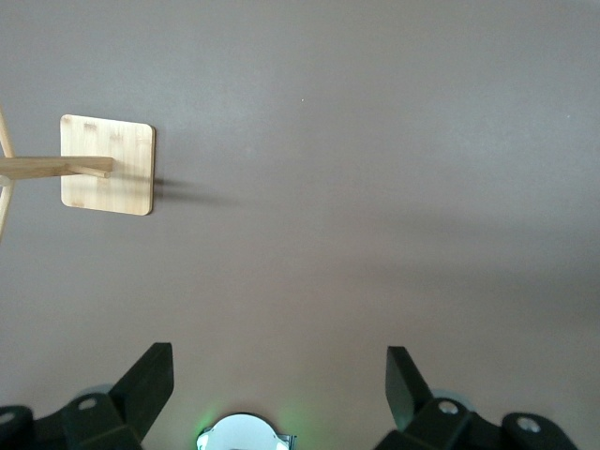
the spot at column 191, row 360/the spot at column 422, row 29 farther from lens	spot at column 191, row 360
the spot at column 503, row 390/the spot at column 136, row 418 farther from lens	spot at column 503, row 390
the spot at column 156, row 427/the spot at column 251, row 168 farther from lens	spot at column 156, row 427
distance camera to the spot at column 23, row 382 (metres)	0.73
Distance (the spot at column 503, row 390, the spot at column 251, row 168) (metres)	0.66
